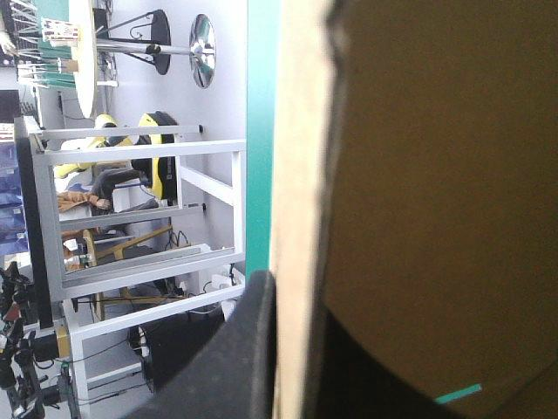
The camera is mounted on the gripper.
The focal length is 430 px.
1. What's the camera depth reading for the spot at <335, 403>?
roughly 6.1cm
2. What's the camera depth reading for the spot at <261, 405>?
roughly 6.2cm
3. What's the camera depth reading for the spot at <187, 384>?
roughly 6.8cm
4. What's the camera depth reading for the spot at <269, 365>?
roughly 8.2cm
5. What's the camera depth reading for the spot at <224, 362>?
roughly 7.4cm
6. What's the camera depth reading for the spot at <188, 404>?
roughly 6.2cm
